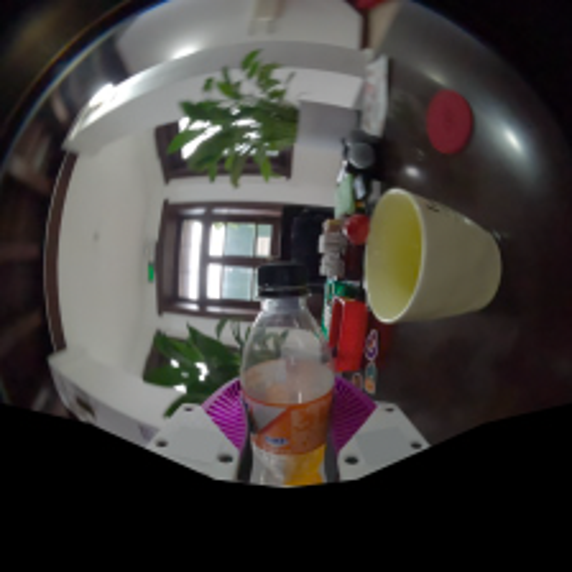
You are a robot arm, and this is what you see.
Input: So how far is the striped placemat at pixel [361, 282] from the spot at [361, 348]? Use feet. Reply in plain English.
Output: I don't see the striped placemat anywhere in the frame.
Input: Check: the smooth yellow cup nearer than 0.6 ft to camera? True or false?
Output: True.
